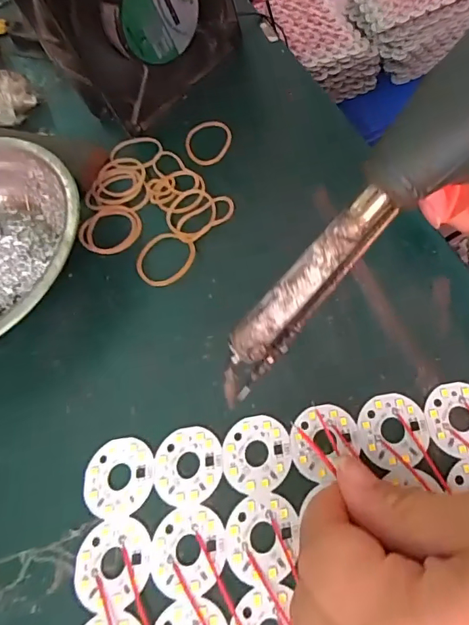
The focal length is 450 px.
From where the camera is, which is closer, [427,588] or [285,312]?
[427,588]

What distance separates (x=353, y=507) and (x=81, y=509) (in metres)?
0.121

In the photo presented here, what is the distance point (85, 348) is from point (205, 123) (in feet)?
0.519

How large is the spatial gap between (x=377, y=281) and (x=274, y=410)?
82 mm

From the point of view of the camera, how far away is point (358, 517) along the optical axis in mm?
175

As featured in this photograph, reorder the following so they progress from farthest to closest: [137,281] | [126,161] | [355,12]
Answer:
[355,12] → [126,161] → [137,281]

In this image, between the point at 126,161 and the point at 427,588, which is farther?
the point at 126,161

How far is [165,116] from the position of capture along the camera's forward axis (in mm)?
307

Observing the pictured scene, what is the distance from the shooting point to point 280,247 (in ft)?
0.824

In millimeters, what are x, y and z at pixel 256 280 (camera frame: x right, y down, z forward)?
(13, -19, 250)

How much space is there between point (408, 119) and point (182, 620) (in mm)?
211

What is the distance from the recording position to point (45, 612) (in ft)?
0.732

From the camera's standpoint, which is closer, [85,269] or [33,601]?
[33,601]

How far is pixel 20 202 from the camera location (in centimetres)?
29.6

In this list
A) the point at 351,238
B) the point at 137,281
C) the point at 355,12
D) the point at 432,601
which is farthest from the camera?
the point at 355,12

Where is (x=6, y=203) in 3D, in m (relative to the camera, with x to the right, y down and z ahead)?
(-0.139, -0.071, 0.299)

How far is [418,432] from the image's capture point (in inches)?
8.15

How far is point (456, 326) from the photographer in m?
0.219

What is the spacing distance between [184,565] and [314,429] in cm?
7.3

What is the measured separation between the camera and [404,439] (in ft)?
0.682

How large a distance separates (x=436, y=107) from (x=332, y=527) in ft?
0.492

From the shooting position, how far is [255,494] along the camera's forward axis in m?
0.217

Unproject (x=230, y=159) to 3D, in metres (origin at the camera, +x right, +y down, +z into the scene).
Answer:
(-0.002, -0.101, 0.287)
